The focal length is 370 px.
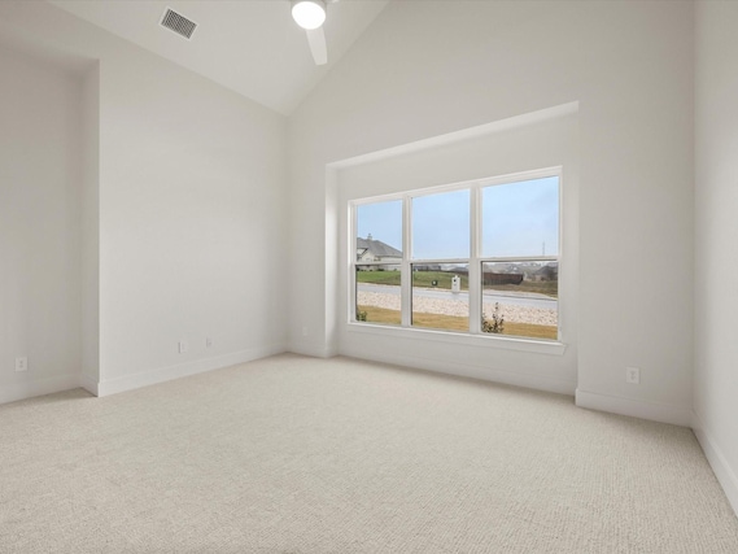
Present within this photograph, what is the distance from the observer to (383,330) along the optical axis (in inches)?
181

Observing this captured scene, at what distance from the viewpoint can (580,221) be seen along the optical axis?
10.1ft

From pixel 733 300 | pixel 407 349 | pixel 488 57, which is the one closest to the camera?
pixel 733 300

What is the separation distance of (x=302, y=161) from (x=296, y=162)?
0.12 metres

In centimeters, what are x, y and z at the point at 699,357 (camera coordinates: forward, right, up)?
(253, 224, -54)

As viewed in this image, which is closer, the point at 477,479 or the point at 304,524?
the point at 304,524

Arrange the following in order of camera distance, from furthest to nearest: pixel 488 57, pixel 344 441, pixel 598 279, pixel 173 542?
pixel 488 57, pixel 598 279, pixel 344 441, pixel 173 542

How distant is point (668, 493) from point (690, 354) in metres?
1.28

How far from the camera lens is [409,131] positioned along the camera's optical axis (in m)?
4.04

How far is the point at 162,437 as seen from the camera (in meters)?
2.47

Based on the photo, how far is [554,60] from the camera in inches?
126

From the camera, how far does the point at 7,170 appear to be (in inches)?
125

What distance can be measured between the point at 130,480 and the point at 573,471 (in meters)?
2.39

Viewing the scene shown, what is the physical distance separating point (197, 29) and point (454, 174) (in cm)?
297

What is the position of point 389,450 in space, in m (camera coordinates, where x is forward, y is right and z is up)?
(2.29, 0.13, -1.07)

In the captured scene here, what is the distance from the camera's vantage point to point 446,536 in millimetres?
1546

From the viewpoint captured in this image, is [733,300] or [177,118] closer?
[733,300]

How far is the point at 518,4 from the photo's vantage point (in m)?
3.41

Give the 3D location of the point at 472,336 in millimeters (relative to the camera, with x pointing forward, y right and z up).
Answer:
(3926, 1093, -630)

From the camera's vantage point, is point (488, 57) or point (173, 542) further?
point (488, 57)

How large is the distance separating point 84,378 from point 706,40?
18.2 feet

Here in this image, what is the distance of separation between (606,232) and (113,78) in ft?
14.9

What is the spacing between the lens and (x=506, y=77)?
344 centimetres
